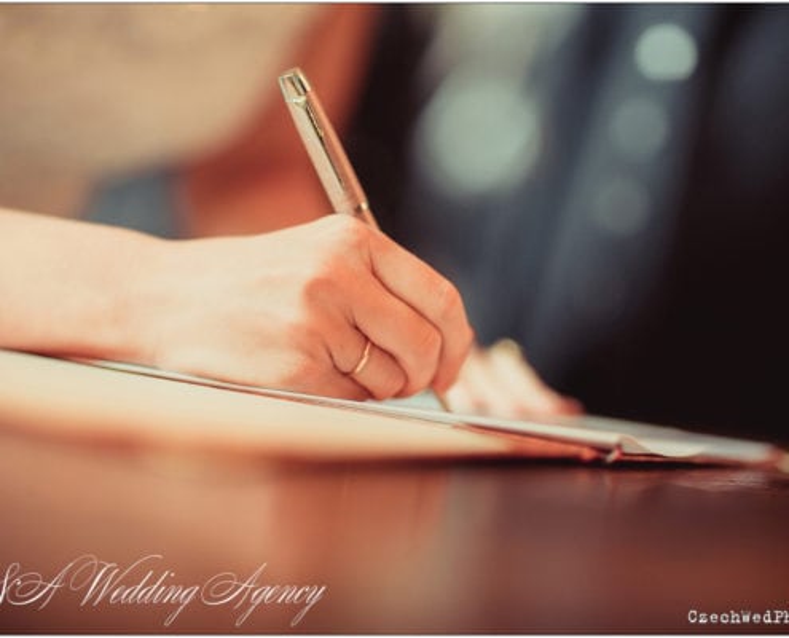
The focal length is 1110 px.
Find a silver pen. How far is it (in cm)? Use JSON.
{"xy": [327, 155], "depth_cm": 38.4}
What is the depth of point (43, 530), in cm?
30.8
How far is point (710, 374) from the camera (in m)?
0.426
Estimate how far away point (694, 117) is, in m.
0.441
